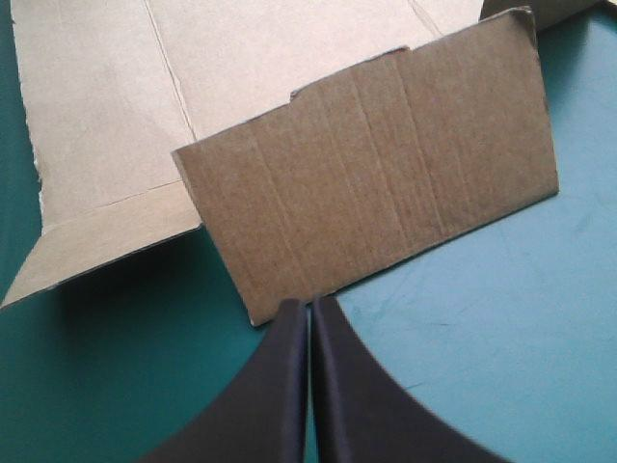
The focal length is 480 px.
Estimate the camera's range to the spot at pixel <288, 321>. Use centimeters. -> 10.1 cm
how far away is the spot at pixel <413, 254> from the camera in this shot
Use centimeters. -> 24.6 cm
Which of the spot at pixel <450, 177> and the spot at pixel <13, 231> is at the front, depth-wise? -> the spot at pixel <450, 177>
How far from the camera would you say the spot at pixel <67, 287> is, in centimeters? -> 25.8 cm
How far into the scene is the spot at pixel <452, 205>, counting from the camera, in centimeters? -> 24.3 cm
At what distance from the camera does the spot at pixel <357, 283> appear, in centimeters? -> 24.5 cm
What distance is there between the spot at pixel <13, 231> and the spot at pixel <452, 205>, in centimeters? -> 24.5 cm
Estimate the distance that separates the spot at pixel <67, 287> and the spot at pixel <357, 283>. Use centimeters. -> 15.5 cm
